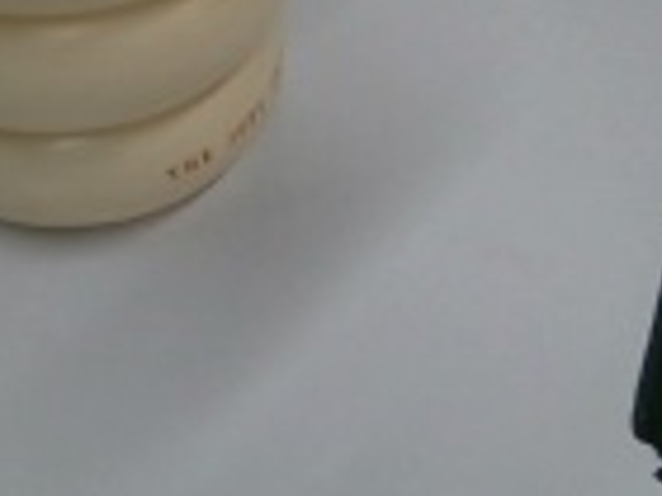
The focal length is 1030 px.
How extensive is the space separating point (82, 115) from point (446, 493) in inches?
4.11

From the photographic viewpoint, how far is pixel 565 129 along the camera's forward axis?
279 mm

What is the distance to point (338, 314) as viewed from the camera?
0.237 metres

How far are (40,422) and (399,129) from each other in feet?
0.392

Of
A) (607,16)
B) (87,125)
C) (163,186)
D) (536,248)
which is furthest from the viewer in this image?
(607,16)

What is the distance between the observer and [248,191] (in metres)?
0.255

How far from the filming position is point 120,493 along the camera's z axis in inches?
8.01

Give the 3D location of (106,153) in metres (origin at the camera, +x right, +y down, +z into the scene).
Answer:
(-0.048, -0.020, 0.218)

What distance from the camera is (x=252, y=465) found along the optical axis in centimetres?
21.2

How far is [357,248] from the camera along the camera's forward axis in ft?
0.814

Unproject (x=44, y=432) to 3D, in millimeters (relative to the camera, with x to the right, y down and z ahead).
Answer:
(-59, 39, 209)

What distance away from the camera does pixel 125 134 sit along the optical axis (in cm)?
21.7

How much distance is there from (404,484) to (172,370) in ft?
0.171

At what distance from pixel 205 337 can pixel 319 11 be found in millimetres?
113

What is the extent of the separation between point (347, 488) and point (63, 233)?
88 millimetres

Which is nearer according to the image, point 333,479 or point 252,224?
point 333,479

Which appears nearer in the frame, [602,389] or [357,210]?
[602,389]

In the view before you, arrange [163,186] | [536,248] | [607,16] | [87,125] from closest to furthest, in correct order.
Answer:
1. [87,125]
2. [163,186]
3. [536,248]
4. [607,16]

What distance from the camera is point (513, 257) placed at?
252 millimetres

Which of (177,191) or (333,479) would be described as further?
(177,191)

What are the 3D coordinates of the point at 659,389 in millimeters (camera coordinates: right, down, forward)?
(27, 12, 98)

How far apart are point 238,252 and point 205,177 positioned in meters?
0.019

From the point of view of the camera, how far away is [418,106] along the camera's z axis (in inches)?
10.98
